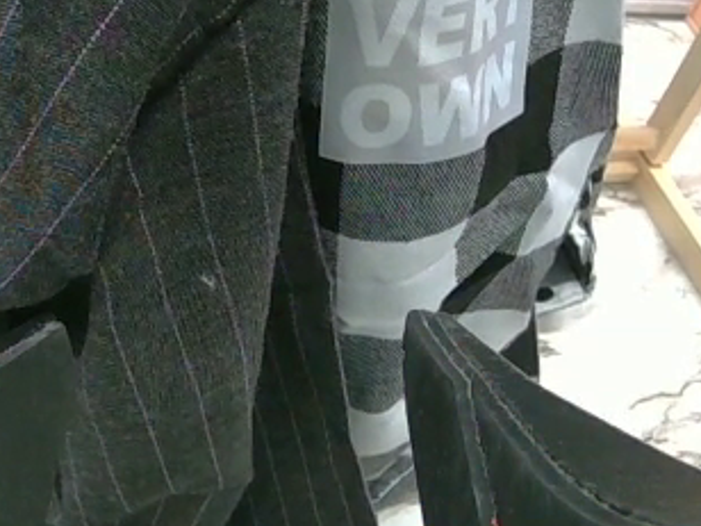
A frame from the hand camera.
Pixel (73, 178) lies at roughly 14 cm from the camera.
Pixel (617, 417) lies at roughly 50 cm from the camera.
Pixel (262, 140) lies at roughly 16 cm from the camera.
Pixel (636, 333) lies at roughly 54 cm from the camera.
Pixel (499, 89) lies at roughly 21 cm from the camera.
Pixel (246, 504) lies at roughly 29 cm from the camera.
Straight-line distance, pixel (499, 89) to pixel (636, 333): 36 cm.
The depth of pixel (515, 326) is 33 cm.
